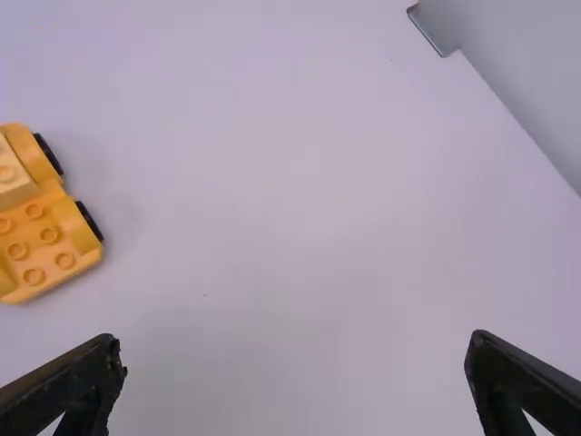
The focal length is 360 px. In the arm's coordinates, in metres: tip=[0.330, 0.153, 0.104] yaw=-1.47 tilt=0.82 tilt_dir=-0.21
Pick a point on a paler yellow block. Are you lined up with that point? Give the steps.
Paler yellow block: pixel (13, 180)
Going straight down, the gripper lands at: (224, 345)
Offset right in the picture ≈ -0.115 m
Offset up in the picture ≈ 0.081 m
Picture right, in the arm's axes = (cos(yaw), sin(yaw)) = (cos(-1.47), sin(-1.47)) = (0.101, -0.995)
Picture up, in the arm's axes = (-sin(yaw), cos(yaw)) = (0.995, 0.101)
Move = offset right * picture right + offset up * picture up = -0.115 * (0.101, -0.995) + 0.081 * (0.995, 0.101) = (0.069, 0.123) m
New position = tip + move = (0.330, 0.153) + (0.069, 0.123) = (0.399, 0.276) m
Distance to move = sqrt(0.069^2 + 0.123^2) = 0.141 m
Lined up (within 0.02 m)? 0.141 >= 0.02, so no
